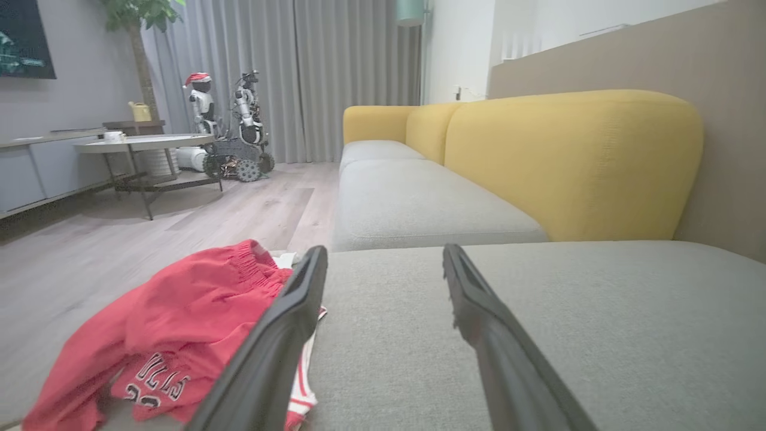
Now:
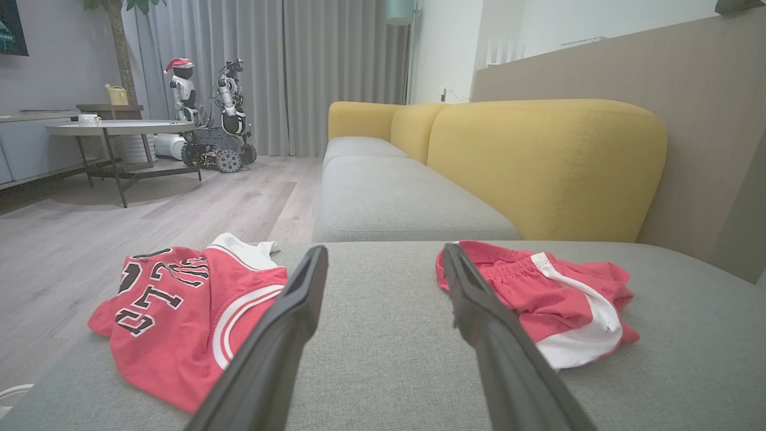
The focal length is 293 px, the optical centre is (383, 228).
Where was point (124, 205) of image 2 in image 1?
[150, 217]
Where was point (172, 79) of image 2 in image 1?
[191, 93]
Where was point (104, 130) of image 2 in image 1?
[129, 146]
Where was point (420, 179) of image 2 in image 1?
[439, 181]
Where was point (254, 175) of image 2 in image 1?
[273, 183]
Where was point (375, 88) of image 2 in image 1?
[388, 91]
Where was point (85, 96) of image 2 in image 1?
[110, 114]
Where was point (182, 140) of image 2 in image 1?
[203, 152]
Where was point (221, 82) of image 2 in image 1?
[238, 94]
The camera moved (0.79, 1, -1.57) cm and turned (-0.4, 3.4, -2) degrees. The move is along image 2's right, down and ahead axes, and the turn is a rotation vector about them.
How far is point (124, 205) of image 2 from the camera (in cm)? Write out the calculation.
Match in image 1: (150, 217)
Lens distortion: too large to triangulate
Depth ≈ 168.0 cm
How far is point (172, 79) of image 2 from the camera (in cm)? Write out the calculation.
Match in image 1: (191, 93)
Lens distortion: small
With the camera's turn undone = (191, 93) rotated by (0.4, -3.4, 2) degrees = (170, 78)
Disparity in x = 170 - 172 = -2 px, too small to triangulate
Depth ≈ 297.6 cm
